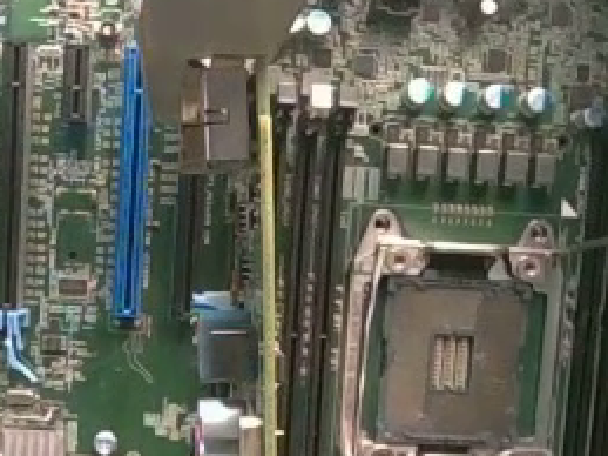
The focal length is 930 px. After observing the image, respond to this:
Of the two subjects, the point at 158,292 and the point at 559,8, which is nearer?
the point at 158,292

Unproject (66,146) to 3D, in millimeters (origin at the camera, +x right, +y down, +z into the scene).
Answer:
(-82, -28, 317)

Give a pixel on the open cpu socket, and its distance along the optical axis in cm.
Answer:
(451,353), 33.6 cm

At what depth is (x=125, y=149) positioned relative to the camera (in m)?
0.32

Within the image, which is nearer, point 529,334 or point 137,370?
point 137,370

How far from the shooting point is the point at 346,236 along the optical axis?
332 mm

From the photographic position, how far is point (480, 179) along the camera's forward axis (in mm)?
337

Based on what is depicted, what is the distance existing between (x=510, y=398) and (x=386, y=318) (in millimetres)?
54

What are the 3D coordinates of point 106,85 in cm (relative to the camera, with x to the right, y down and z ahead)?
(-6.8, -4.8, 31.9)

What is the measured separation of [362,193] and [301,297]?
1.65 inches

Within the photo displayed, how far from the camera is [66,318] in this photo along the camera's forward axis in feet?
1.03

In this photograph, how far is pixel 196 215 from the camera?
12.67 inches

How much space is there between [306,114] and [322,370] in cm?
8.8

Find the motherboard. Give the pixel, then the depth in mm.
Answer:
(10, 271), 309 mm

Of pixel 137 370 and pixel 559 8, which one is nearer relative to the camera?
pixel 137 370

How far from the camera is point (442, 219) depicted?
1.110ft

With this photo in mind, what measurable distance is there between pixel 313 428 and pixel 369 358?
1.26 inches

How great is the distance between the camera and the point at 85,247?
0.32 metres

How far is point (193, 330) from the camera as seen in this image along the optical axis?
32.5 cm
